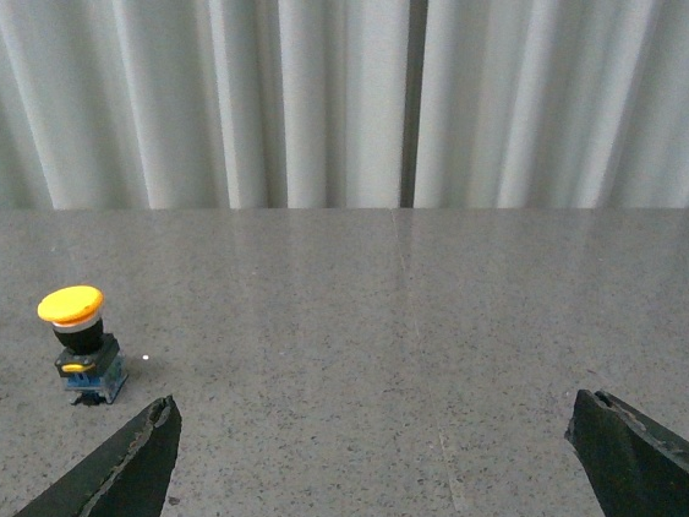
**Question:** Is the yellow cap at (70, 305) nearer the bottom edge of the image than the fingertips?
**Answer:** no

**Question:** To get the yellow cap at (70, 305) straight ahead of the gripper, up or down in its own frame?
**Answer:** down

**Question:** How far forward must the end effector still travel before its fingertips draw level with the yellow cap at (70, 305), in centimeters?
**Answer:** roughly 17.6 centimeters

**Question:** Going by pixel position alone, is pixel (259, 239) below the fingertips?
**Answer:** no

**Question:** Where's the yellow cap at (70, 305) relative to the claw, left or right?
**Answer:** left

